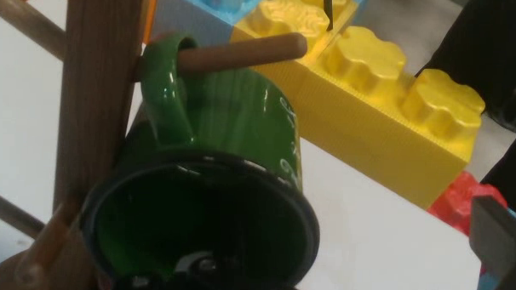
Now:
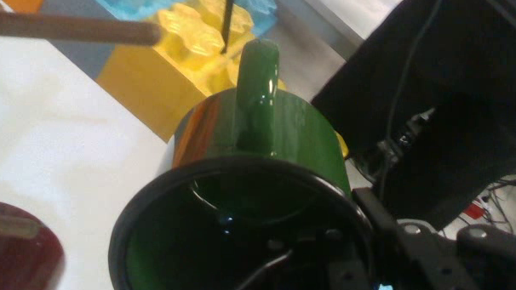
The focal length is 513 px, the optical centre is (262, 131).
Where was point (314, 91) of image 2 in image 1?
[428, 46]
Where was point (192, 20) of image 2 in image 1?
[293, 4]
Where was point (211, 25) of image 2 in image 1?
[312, 4]
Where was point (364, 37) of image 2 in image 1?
out of view
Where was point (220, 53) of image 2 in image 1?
[327, 30]
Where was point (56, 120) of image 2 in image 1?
hidden
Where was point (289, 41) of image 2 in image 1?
out of view
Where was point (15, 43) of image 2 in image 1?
hidden
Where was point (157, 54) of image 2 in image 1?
hidden
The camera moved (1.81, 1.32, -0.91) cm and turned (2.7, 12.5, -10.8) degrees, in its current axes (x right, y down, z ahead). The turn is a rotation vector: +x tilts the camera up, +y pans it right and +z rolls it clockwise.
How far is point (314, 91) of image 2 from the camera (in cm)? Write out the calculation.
Same point in image 1: (428, 46)
Lens distortion: small
Corrected for the turn = (428, 46) rotated by (-2.7, -12.5, 10.8) degrees = (321, 95)
Shift in x = 321 - 314 = 7 px, too small to triangulate
Estimated depth: about 211.6 cm
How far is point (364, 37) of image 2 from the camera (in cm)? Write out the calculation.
Same point in image 1: out of view, so can't triangulate
Estimated depth: about 123.3 cm
